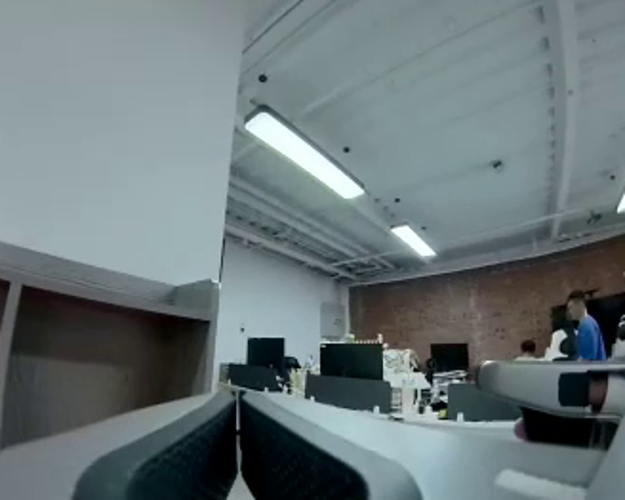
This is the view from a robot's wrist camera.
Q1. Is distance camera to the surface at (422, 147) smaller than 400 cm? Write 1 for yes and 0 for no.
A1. 1

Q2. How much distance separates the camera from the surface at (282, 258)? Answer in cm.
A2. Depth: 479 cm.

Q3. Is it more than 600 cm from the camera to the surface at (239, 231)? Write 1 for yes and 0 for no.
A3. 0

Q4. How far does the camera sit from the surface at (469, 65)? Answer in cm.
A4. It's about 170 cm away.

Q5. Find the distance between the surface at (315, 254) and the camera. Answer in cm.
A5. Estimated at 489 cm.

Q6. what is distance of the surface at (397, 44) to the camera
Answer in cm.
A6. Roughly 158 cm from the viewpoint.

